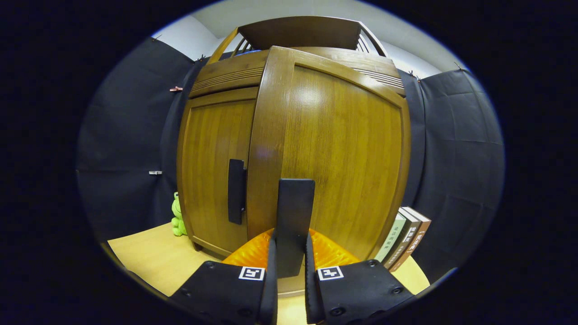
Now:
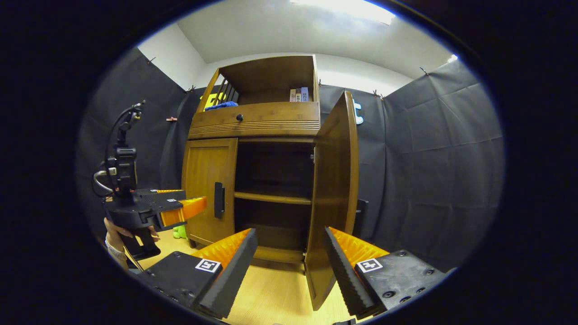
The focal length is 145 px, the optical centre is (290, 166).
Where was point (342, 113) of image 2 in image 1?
moved
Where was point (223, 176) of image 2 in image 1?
[245, 149]
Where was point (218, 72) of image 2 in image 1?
[237, 31]
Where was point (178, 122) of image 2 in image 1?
[184, 92]
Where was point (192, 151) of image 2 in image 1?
[193, 113]
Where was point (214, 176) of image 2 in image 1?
[228, 149]
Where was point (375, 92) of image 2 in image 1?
[411, 72]
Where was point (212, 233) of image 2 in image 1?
[225, 238]
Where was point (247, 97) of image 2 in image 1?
hidden
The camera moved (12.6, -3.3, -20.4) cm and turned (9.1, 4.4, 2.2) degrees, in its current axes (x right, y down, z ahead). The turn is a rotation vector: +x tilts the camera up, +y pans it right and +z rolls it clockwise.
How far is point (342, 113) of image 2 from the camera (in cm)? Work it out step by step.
Same point in image 1: it moved, so can't triangulate
Estimated depth: about 19.6 cm
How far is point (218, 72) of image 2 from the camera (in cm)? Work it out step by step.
Same point in image 1: (237, 31)
Lens distortion: too large to triangulate
Estimated depth: about 65.4 cm
